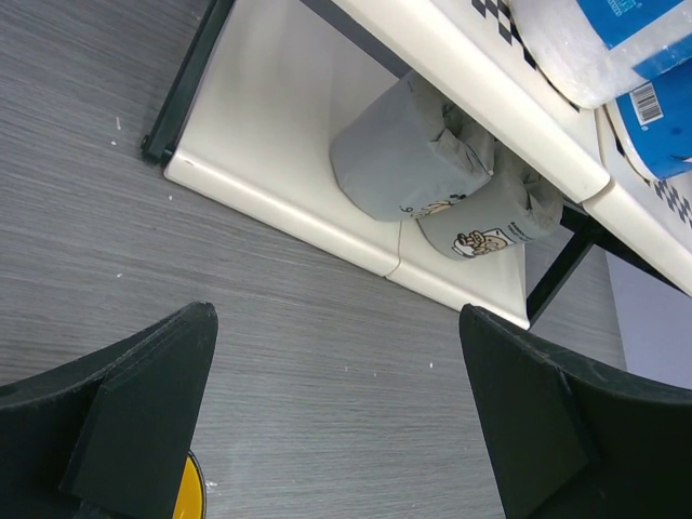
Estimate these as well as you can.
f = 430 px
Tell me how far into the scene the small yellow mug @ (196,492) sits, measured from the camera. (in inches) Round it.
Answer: 8 in
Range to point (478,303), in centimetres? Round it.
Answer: 49 cm
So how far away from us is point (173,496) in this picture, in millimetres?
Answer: 113 mm
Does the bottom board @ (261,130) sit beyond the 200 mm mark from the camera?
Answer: yes
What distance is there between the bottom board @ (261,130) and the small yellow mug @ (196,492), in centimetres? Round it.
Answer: 28 cm
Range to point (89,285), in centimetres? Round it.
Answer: 28 cm
